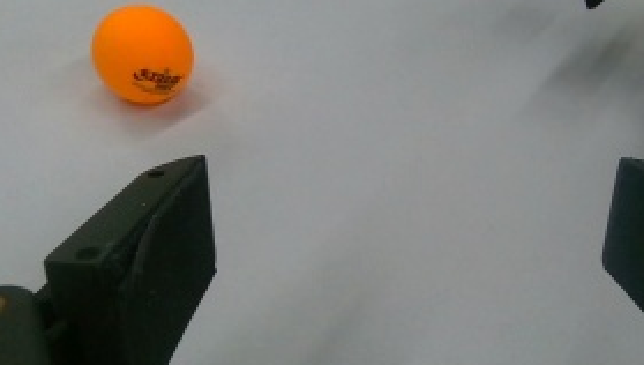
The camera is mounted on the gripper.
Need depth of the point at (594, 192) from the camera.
23 centimetres
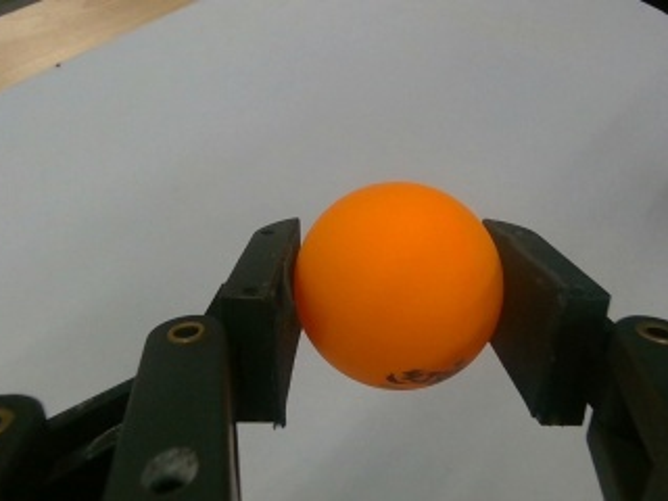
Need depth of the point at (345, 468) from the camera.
19 centimetres
